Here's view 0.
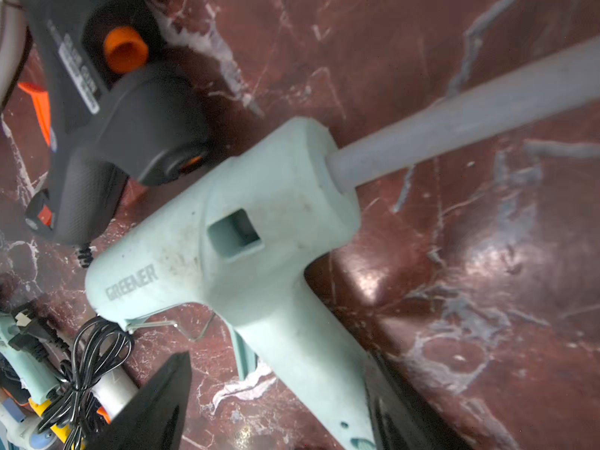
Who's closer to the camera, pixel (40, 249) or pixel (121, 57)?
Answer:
Pixel (121, 57), by the look of it.
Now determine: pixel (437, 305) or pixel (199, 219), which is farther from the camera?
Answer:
It's pixel (437, 305).
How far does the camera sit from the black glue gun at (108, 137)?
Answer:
Somewhere near 3.7 inches.
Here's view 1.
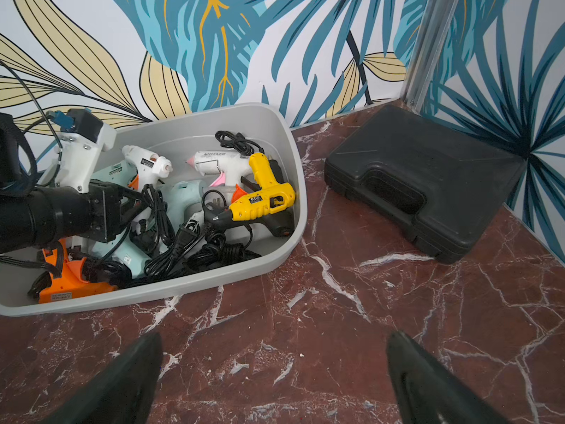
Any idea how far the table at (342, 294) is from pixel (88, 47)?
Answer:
Around 21.3 inches, point to point.
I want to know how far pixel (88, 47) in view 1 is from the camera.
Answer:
About 14.5 inches from the camera.
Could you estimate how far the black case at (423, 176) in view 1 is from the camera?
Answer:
Somewhere near 14.2 inches.
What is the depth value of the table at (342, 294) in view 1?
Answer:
Around 13.8 inches.
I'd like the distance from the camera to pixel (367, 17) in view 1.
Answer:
Around 17.8 inches.
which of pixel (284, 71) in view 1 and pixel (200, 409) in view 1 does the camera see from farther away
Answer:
My answer is pixel (284, 71) in view 1.
